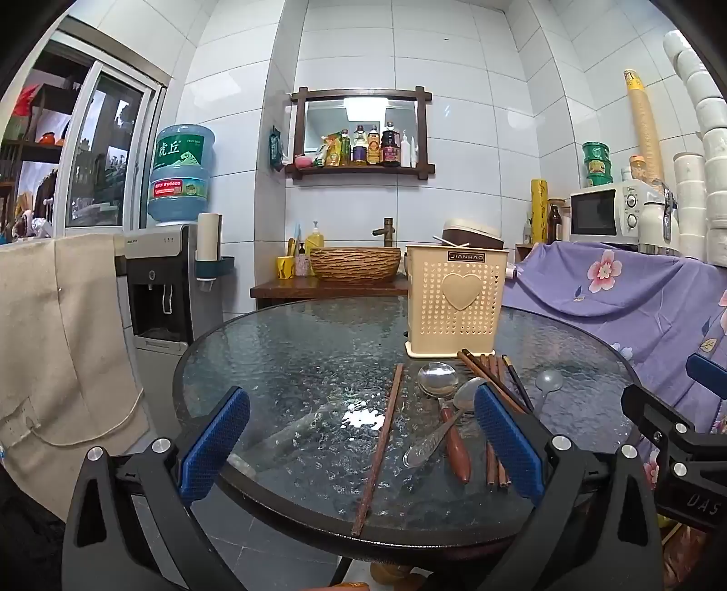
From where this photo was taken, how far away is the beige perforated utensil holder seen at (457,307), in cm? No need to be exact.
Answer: 37 centimetres
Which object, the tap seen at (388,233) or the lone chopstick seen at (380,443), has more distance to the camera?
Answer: The tap
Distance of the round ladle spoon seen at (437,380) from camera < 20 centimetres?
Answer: No
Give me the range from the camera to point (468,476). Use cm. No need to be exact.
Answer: 16 centimetres
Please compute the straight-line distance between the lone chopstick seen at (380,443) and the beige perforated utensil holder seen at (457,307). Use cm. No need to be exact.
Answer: 23 centimetres
